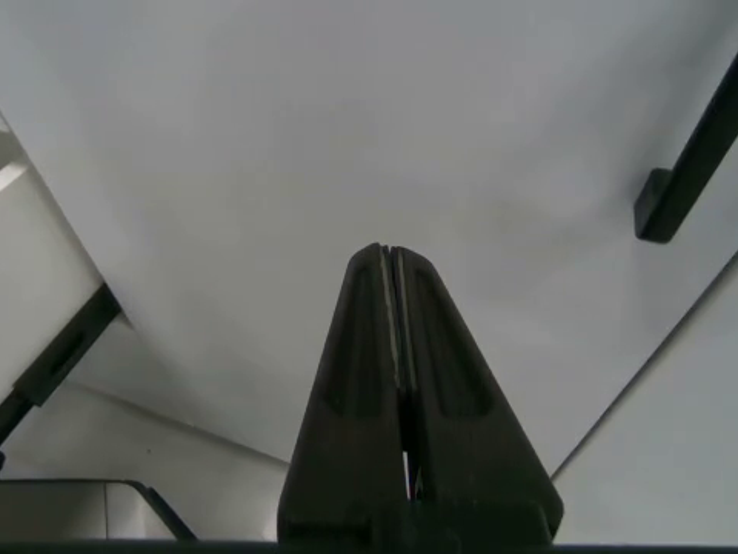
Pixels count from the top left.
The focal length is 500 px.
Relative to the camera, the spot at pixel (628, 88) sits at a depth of 0.176 meters.
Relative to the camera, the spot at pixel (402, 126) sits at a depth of 0.216 meters.
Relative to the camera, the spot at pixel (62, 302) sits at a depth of 0.423 meters.
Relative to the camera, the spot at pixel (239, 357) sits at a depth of 0.467 meters.
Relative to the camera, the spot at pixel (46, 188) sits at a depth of 0.376 meters.
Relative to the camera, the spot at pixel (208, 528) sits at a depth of 0.687 meters.
